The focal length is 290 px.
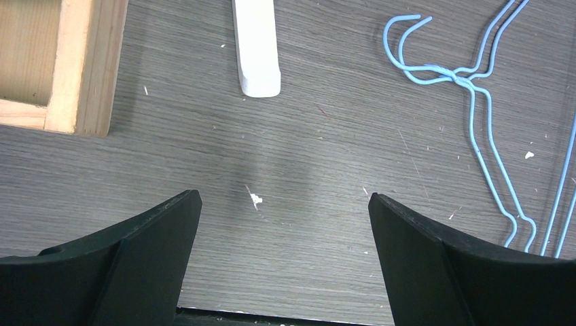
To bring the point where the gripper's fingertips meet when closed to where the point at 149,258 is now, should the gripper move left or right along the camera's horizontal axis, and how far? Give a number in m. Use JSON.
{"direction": "left", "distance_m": 0.044}

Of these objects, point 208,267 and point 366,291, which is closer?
point 208,267

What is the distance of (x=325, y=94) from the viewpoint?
252 millimetres

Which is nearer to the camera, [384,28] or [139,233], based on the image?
[139,233]

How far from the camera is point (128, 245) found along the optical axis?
0.085 meters

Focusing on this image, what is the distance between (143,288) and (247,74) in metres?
0.164

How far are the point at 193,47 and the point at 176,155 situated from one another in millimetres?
86

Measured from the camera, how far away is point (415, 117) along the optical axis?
0.268 m

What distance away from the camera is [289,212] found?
253 mm

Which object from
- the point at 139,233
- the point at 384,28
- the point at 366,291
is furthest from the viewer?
the point at 366,291

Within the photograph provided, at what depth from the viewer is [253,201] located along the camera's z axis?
24.7cm

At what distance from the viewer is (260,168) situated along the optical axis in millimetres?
246

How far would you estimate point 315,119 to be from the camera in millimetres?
252

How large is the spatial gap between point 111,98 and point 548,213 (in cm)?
42.5

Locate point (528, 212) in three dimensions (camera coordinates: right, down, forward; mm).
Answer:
(247, 48, 298)

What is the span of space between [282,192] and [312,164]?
0.114 feet

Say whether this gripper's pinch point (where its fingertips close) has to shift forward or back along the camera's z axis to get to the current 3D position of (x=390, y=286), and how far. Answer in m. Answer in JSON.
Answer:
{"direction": "back", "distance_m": 0.031}

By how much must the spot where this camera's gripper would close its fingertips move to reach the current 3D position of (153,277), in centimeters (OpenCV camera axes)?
(-4.4, 2.1, -4.9)

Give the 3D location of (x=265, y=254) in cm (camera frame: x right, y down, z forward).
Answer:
(-1.9, 7.7, 25.2)

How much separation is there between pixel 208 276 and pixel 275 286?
5.8cm

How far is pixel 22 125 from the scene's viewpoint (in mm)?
168

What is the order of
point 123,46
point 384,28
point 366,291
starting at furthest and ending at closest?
1. point 366,291
2. point 384,28
3. point 123,46

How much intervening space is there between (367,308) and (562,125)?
273mm

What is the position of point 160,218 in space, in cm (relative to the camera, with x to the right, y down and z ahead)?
(-4.6, 1.9, 10.6)

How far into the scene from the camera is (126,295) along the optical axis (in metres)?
0.084

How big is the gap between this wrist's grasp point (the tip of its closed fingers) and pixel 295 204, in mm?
106

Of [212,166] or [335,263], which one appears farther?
[335,263]
